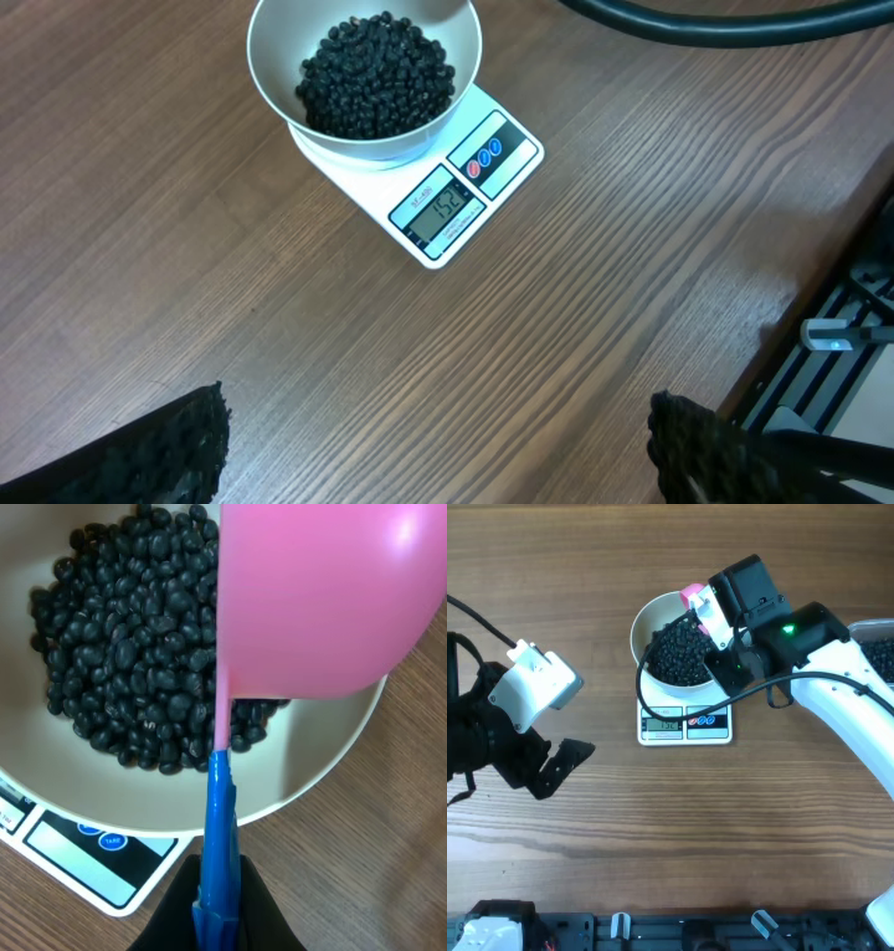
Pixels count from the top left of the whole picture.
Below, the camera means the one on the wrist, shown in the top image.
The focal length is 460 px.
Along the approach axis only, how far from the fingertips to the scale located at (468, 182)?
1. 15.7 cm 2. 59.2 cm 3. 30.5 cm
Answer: 3
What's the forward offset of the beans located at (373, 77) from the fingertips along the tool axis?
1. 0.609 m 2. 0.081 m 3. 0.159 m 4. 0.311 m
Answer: 4
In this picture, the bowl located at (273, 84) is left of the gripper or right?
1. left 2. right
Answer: 1
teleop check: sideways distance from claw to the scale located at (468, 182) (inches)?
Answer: right: 0.7 in
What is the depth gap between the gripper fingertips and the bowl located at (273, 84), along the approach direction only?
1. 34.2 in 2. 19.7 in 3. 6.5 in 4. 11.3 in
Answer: 4
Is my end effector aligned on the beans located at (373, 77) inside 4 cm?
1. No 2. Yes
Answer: 1
